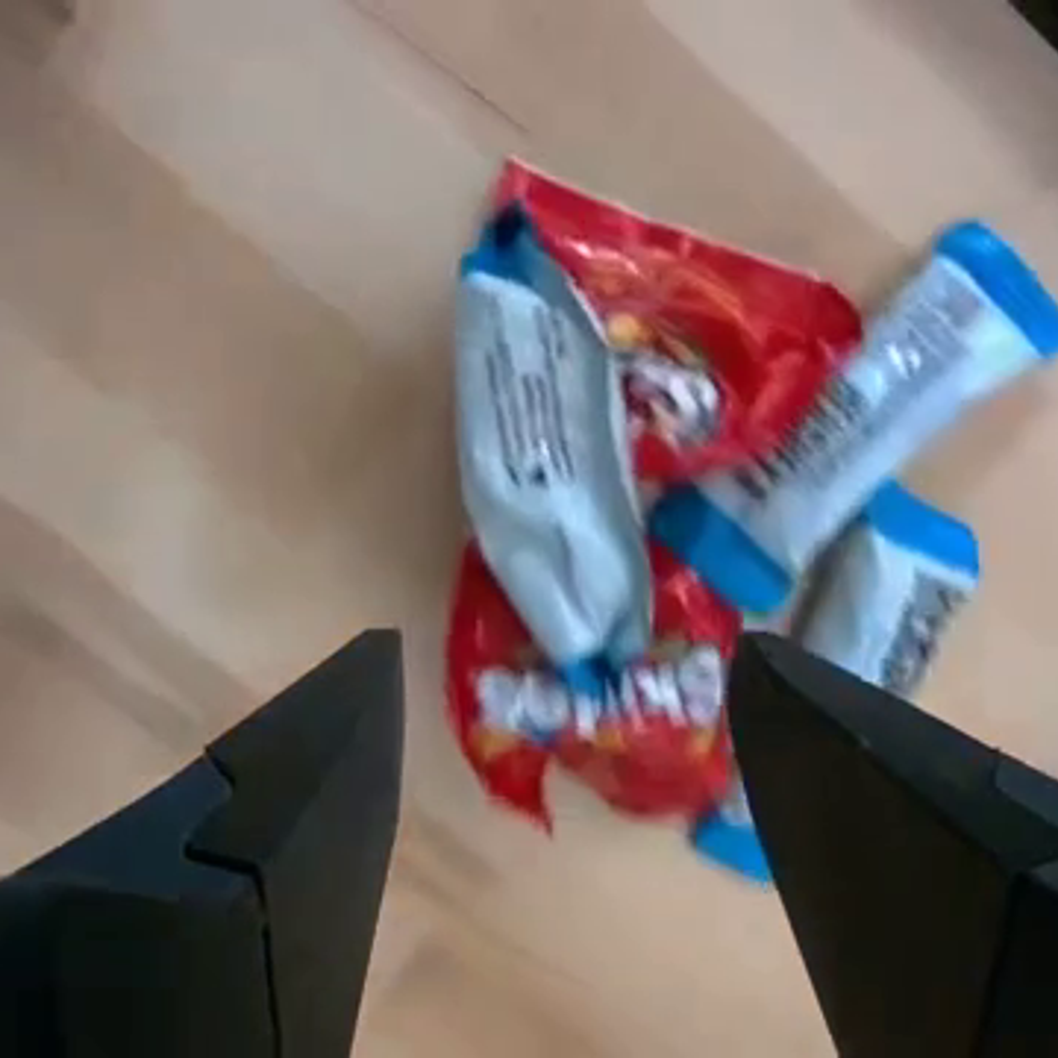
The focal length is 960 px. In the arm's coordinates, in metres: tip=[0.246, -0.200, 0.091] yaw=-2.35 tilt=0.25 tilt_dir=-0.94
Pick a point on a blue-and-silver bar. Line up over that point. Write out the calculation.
Blue-and-silver bar: pixel (548, 445)
Going straight down, the gripper lands at: (545, 579)
Error right in the image ≈ 0.001 m
Error up in the image ≈ 0.025 m
Image right, in the arm's axes = (cos(yaw), sin(yaw)) = (cos(-2.35), sin(-2.35)) = (-0.703, -0.711)
Image up, in the arm's axes = (-sin(yaw), cos(yaw)) = (0.711, -0.703)
Move = error right × image right + error up × image up = 0.001 × (-0.703, -0.711) + 0.025 × (0.711, -0.703) = (0.017, -0.018) m
Goal = tip + move = (0.246, -0.200) + (0.017, -0.018) = (0.263, -0.218) m
Length of the move = √(0.017² + (-0.018)²) = 0.025 m
Already lined up (within 0.02 m)? 0.025 ≥ 0.02, so no
